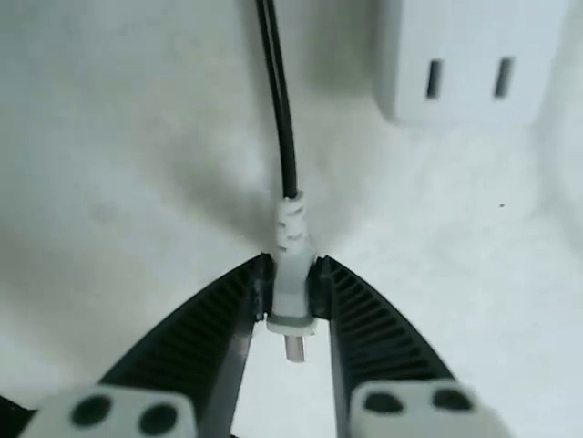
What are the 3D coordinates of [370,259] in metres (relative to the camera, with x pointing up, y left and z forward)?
(-0.015, -0.026, 0.129)

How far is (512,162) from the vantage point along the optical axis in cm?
10.8

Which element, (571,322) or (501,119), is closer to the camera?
(501,119)

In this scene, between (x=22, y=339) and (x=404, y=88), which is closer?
(x=404, y=88)

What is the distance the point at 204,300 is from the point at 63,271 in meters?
0.067

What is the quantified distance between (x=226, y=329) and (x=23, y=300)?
0.329 feet

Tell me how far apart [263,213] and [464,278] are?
0.215 feet

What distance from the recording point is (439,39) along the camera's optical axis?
75mm

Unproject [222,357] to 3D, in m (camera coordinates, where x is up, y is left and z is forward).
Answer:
(-0.031, 0.014, 0.090)

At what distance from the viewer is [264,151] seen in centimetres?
11.3

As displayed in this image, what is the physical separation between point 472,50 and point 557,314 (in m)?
0.101

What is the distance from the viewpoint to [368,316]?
0.101 meters

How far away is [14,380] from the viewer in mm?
184

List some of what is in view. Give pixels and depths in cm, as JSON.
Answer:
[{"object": "white outlet socket", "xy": [468, 60], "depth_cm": 7.6}]

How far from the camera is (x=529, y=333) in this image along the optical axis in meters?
0.139

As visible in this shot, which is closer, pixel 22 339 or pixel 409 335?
pixel 409 335

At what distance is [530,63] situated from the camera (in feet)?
0.248

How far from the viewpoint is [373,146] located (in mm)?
109
